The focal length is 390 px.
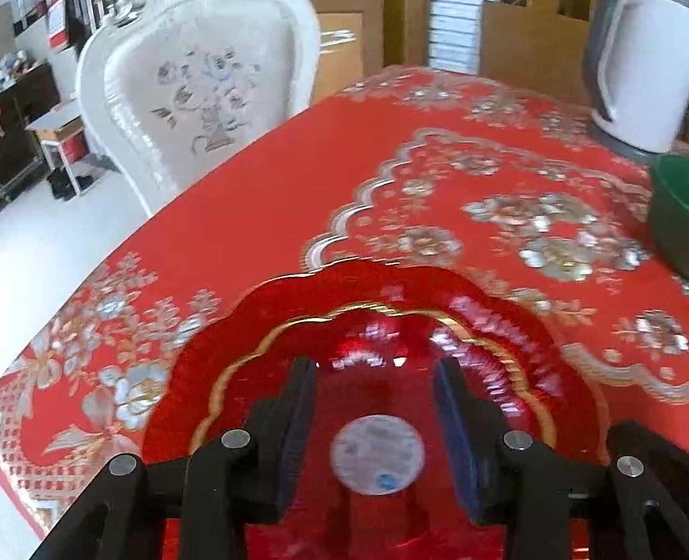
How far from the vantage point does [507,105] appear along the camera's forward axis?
1.611 feet

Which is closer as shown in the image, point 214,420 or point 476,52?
point 214,420

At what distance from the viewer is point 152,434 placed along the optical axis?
0.144 m

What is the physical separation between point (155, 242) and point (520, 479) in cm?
32.7

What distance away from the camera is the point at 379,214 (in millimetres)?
315

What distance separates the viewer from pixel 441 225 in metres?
0.300

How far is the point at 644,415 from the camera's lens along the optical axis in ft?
0.557

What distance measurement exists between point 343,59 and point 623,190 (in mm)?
915

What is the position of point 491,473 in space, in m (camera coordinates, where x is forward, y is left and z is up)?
(0.068, -0.030, -0.040)

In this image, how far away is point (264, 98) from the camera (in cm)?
70.2

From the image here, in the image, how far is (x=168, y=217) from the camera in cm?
33.5

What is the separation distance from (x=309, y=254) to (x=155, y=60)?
0.545 meters

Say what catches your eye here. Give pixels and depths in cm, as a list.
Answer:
- plate [535, 343]: 16.6 cm
- bowl [379, 468]: 17.1 cm
- kettle [644, 68]: 30.5 cm
- desk [266, 193]: 34.8 cm

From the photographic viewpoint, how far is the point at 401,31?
931 millimetres

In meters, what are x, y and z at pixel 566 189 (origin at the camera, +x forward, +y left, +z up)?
(0.334, -0.221, 0.091)

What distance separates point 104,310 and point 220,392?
0.497 feet

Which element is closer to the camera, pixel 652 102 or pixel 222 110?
pixel 652 102

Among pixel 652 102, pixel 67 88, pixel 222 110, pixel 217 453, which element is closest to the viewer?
pixel 217 453
